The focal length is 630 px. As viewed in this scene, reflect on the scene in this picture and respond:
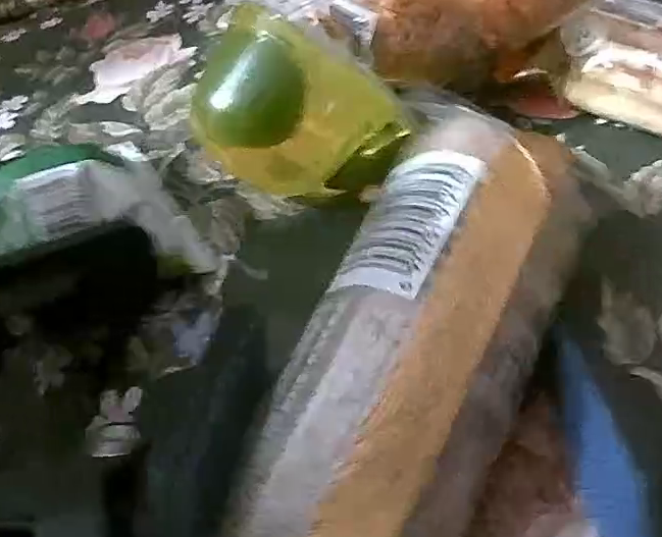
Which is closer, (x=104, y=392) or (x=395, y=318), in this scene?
(x=395, y=318)

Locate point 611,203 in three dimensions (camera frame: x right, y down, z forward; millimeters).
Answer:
(66, -14, 137)

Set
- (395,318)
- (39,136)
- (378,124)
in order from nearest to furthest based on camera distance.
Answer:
(395,318) < (378,124) < (39,136)

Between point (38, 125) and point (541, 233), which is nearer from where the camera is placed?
point (541, 233)

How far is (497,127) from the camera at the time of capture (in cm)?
11.4

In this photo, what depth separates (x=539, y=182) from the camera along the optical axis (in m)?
0.106

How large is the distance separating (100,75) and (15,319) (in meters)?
0.146

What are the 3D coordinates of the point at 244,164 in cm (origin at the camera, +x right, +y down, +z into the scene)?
(-2.1, -2.5, 15.1)

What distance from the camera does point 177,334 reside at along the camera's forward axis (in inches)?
5.64

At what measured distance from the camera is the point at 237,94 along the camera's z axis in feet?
0.463

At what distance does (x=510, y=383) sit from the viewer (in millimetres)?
100

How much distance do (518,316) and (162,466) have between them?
60 millimetres

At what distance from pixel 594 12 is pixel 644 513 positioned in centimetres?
13.1

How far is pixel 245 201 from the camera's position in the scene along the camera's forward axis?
0.557 feet

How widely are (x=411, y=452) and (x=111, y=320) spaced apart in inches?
3.31

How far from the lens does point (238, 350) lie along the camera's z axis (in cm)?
10.2

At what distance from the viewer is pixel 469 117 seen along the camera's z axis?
12.0 centimetres

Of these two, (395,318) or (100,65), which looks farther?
(100,65)

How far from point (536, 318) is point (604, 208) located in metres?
0.050

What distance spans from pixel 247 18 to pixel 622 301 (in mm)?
107

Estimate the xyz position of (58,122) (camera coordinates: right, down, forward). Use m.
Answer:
(-0.099, -0.049, 0.208)

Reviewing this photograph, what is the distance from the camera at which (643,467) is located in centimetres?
7.1

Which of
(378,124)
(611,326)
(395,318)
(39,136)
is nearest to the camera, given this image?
(395,318)
